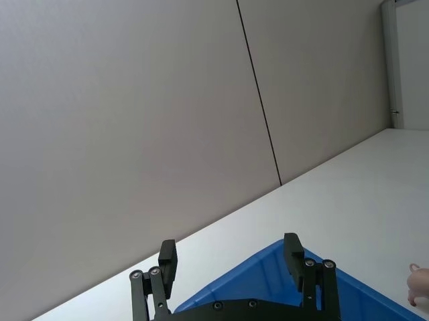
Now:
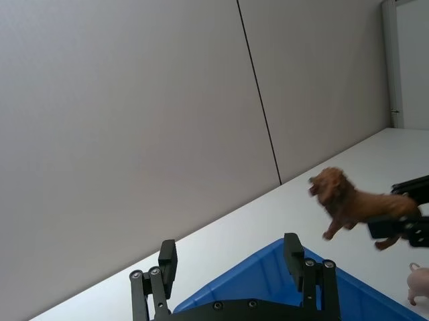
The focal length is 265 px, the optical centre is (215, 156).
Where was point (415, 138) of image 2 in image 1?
[415, 139]
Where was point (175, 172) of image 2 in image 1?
[175, 173]
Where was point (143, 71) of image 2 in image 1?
[143, 73]
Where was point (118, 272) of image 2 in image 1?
[119, 273]
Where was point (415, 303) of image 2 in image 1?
[415, 304]
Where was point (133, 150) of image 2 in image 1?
[134, 151]
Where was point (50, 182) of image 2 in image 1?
[51, 184]
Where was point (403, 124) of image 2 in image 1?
[404, 124]
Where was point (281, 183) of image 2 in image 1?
[281, 184]
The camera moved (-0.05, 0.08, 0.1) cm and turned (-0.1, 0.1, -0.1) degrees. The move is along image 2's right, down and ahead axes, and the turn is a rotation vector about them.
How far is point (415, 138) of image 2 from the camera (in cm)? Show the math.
In image 1: (415, 139)
Lens distortion: small
With the camera's turn undone = (415, 139) rotated by (0.1, -0.1, 0.1) degrees = (414, 139)
Parallax in x = 414 − 415 = -1 px, too small to triangulate
Depth by eye ≈ 67.7 cm
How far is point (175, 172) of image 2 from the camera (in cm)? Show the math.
In image 1: (175, 173)
Lens distortion: small
With the camera's turn undone = (175, 173) rotated by (0.1, -0.1, 0.1) degrees = (175, 172)
Parallax in x = 175 − 175 = 0 px, too small to triangulate
Depth by eye ≈ 53.1 cm
